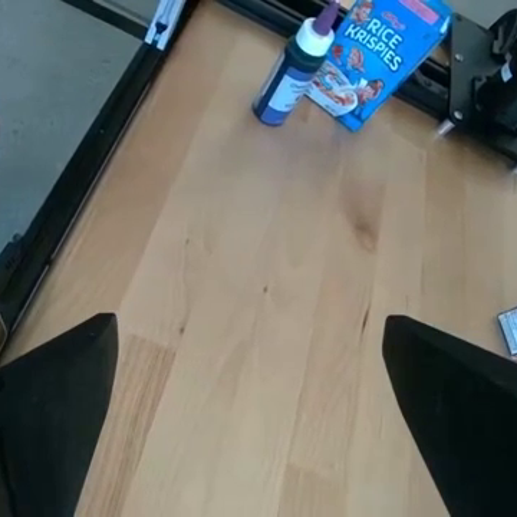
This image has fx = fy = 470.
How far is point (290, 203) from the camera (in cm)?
40.5
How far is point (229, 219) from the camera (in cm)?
37.6
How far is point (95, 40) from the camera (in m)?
1.532
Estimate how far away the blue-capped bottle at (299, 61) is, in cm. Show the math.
Physical size ≈ 3.1 cm
Opposite edges: (283, 52), (316, 71)
Apparent size = sqrt((316 - 283)^2 + (71 - 52)^2) = 38 px
Distance from the camera = focal length * physical size / apparent size = 470 * 3.1 / 38 = 38.3 cm
